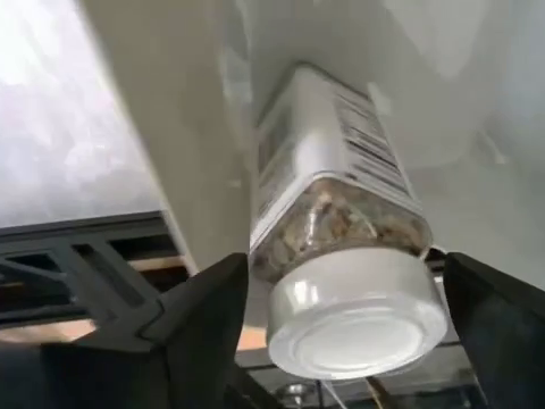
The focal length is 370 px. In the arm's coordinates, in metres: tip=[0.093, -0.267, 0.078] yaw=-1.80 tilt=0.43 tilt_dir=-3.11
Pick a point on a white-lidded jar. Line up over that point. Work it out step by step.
White-lidded jar: at (342, 244)
Spot straight below the gripper: (349, 271)
Error right in the picture ≈ -0.004 m
Error up in the picture ≈ 0.019 m
Picture right, in the arm's axes = (cos(yaw), sin(yaw)) = (cos(-1.80), sin(-1.80)) = (-0.227, -0.974)
Picture up, in the arm's axes = (-sin(yaw), cos(yaw)) = (0.974, -0.227)
Move = error right × picture right + error up × picture up = -0.004 × (-0.227, -0.974) + 0.019 × (0.974, -0.227) = (0.019, 0.000) m
Target = tip + move = (0.093, -0.267) + (0.019, 0.000) = (0.112, -0.267) m
Distance to move = √(0.019² + 0.000²) = 0.019 m
Lined up before the move (within 0.02 m)? 0.019 < 0.02, so yes
